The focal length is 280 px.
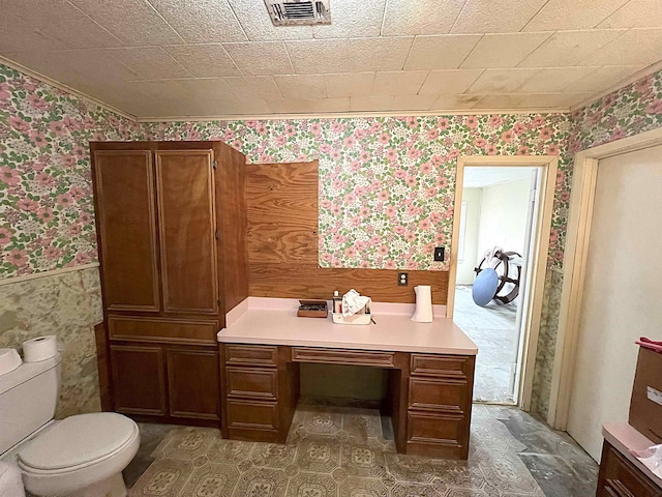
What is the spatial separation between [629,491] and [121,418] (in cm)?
231

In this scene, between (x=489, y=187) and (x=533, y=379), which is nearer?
(x=533, y=379)

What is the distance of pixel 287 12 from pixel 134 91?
1.32 metres

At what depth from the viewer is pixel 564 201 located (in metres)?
2.10

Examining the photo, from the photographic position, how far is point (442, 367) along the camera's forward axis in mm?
1768

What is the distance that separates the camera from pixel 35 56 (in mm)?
1451

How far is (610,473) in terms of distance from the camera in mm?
1139

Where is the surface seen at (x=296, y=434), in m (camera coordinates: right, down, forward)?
(-0.25, 1.34, 2.05)

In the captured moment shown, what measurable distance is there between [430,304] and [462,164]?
1111mm

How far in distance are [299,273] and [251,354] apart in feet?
2.48

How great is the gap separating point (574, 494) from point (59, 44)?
3.58 meters

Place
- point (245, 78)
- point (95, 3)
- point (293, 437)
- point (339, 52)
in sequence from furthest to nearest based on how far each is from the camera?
point (293, 437)
point (245, 78)
point (339, 52)
point (95, 3)

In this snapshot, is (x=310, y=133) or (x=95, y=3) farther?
(x=310, y=133)

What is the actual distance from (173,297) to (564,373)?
2.85 metres

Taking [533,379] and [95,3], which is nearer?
[95,3]

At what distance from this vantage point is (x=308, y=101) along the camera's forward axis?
2010 millimetres

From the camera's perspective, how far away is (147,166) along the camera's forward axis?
6.17 ft

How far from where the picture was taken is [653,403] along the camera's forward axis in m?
1.10

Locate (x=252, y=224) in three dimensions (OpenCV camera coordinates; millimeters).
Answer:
(-655, -204, 2385)

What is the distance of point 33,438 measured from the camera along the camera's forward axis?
4.76 ft

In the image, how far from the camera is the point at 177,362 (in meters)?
2.03

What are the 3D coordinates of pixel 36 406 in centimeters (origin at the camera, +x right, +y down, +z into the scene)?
(-153, 82, 148)

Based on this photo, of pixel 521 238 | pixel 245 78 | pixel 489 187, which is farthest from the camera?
pixel 489 187
